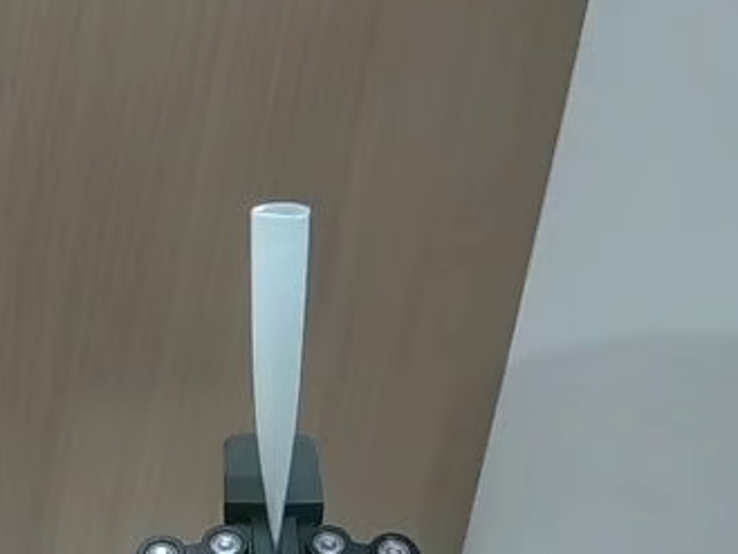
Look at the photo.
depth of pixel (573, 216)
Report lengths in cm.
Looks like 66.1 cm.
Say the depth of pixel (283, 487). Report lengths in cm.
About 16.4 cm from the camera.
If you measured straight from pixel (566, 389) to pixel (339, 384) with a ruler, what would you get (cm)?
Around 20.2 cm, point to point.
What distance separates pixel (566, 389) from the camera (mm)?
Estimated at 673 mm.
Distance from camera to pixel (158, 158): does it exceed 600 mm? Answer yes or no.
no
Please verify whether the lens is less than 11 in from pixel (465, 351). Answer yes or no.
no
